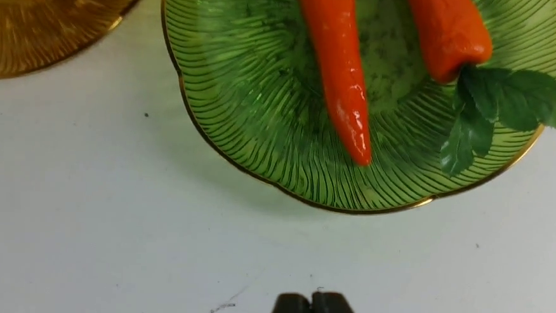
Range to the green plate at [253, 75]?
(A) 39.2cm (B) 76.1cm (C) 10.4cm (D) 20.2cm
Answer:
A
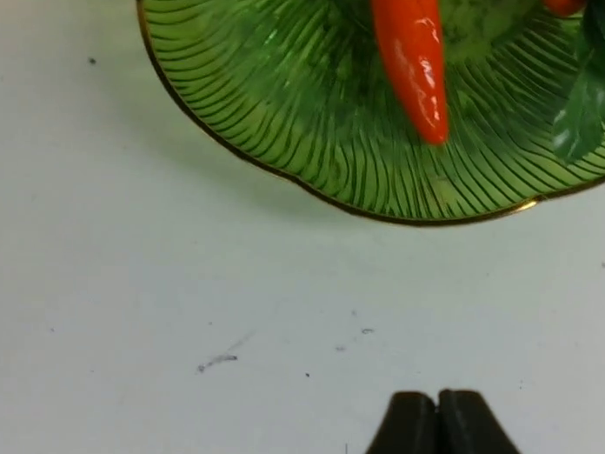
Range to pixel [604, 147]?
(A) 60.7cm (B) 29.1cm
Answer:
B
